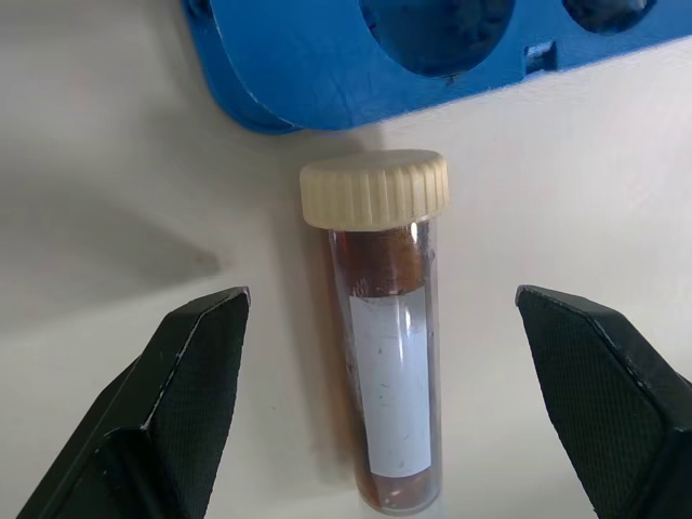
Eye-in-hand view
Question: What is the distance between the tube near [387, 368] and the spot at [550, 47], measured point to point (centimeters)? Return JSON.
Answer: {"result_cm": 8.3}

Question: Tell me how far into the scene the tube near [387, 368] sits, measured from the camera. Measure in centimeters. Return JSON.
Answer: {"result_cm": 11.5}

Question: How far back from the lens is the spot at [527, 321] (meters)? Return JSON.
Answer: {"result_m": 0.102}

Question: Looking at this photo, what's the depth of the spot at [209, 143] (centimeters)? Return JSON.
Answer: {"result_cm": 10.8}

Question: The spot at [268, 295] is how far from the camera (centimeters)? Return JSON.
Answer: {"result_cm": 12.7}

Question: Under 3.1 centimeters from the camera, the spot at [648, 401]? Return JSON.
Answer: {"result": false}

